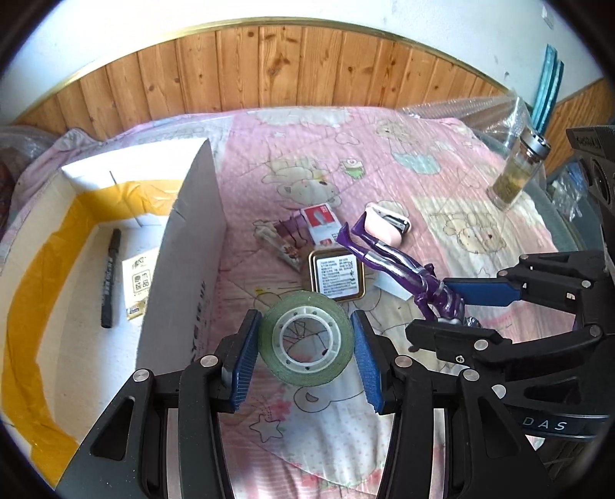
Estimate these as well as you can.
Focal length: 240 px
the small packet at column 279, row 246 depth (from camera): 277 mm
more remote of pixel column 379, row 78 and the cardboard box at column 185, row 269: pixel column 379, row 78
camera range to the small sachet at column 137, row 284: 202 mm
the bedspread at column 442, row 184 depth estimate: 384 mm
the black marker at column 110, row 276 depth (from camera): 217 mm
